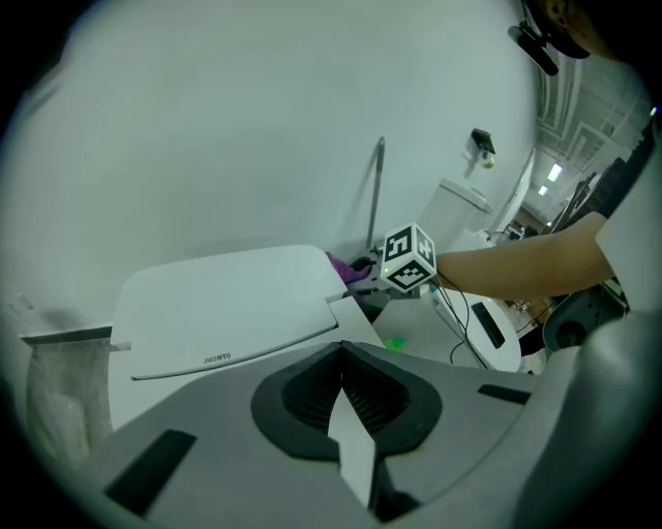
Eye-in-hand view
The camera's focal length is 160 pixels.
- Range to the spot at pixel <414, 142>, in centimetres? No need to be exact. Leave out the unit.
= 50
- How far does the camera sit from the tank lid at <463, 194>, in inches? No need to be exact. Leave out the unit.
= 13
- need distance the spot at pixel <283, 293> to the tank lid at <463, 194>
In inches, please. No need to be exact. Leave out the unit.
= 19
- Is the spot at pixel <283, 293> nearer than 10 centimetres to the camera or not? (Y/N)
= N
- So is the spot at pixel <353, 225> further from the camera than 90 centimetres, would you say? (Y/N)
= N
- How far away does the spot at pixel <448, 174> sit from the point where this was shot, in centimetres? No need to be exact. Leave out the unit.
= 72
